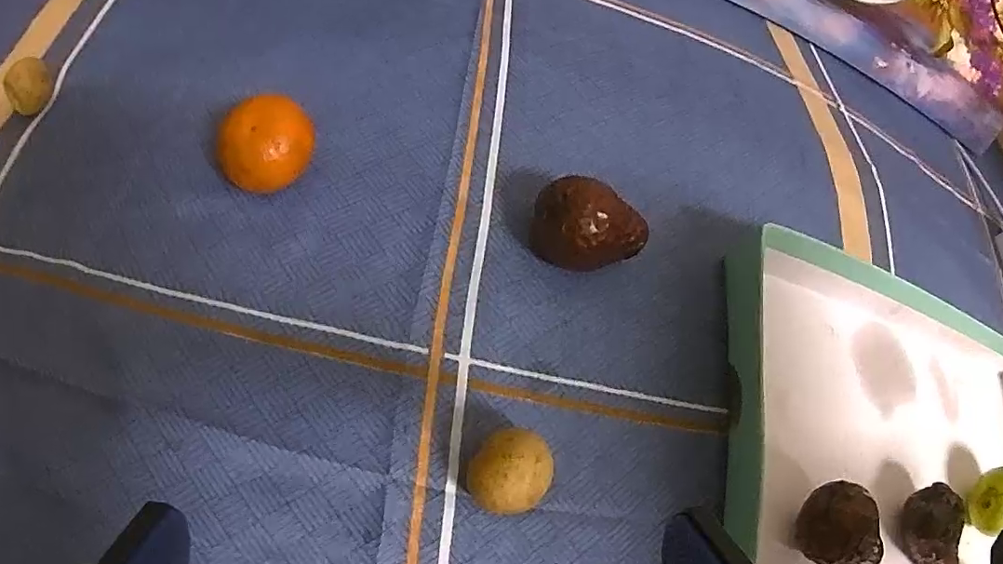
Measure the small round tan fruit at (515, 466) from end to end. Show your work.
Physical size: about 2.7 cm
Endpoints: (485, 509), (538, 434)
Size in the image = sqrt((538 - 485)^2 + (509 - 434)^2) = 92 px
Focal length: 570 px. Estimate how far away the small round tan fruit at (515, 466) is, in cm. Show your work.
Distance = focal length * physical size / size in the image = 570 * 2.7 / 92 = 16.7 cm
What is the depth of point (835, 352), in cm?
21.2
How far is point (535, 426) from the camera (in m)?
0.183
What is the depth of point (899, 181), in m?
0.268
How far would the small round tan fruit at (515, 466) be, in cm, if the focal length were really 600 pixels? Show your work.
Distance = focal length * physical size / size in the image = 600 * 2.7 / 92 = 17.6 cm
